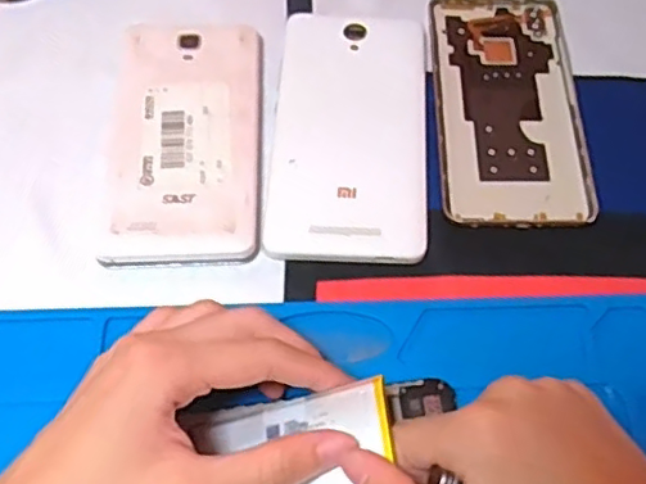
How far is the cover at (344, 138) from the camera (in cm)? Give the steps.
Edge pixels: (343, 17), (343, 262)
Actual span across the view: about 12.3 cm
Span in pixels = 262 - 17 = 245 px
Focal length: about 740 px
Distance = focal length * actual span / span in pixels = 740 * 12.3 / 245 = 37.2 cm
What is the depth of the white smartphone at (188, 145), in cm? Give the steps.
Edge pixels: (182, 27), (182, 264)
Actual span across the view: about 11.6 cm
Span in pixels = 264 - 27 = 237 px
Distance = focal length * actual span / span in pixels = 740 * 11.6 / 237 = 36.2 cm
